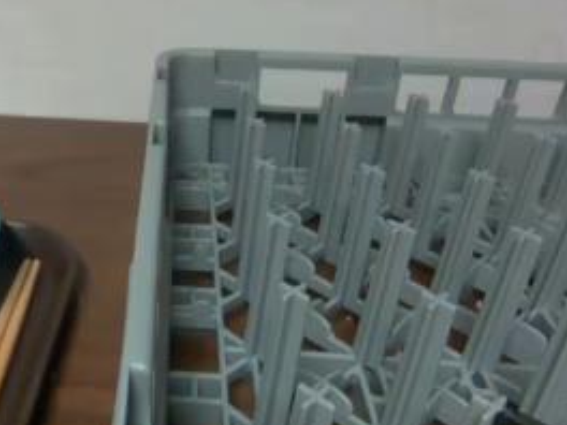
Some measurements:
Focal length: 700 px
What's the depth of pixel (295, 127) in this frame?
20.3 inches.

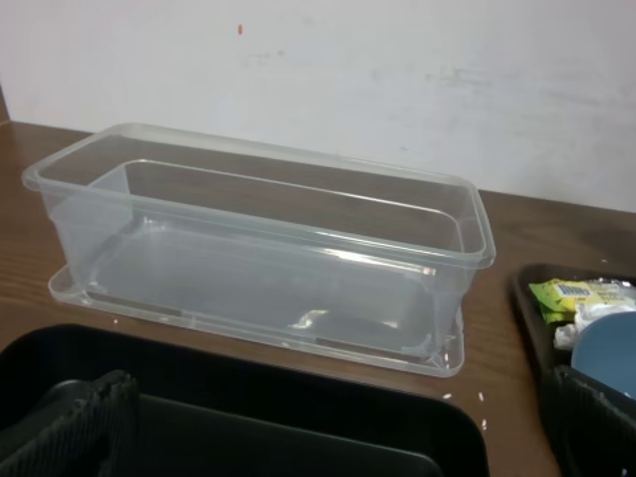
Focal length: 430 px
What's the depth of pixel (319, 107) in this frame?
22.6 inches.

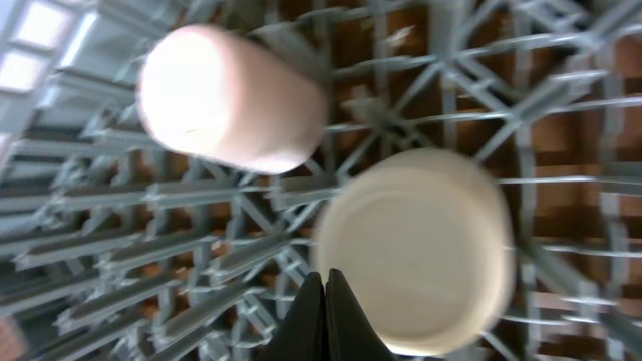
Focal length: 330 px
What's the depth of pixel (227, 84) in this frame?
5.3 inches.

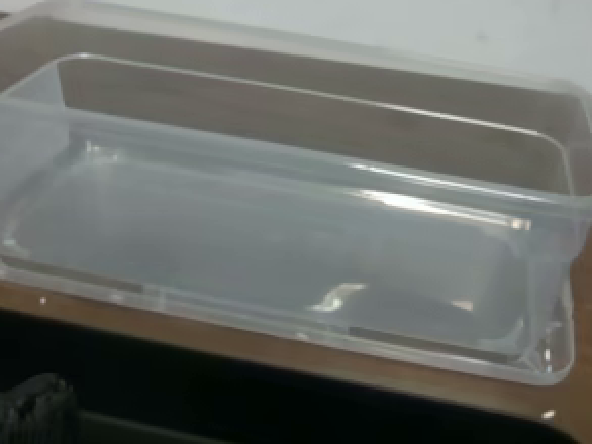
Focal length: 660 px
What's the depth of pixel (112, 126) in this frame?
11.2 inches.

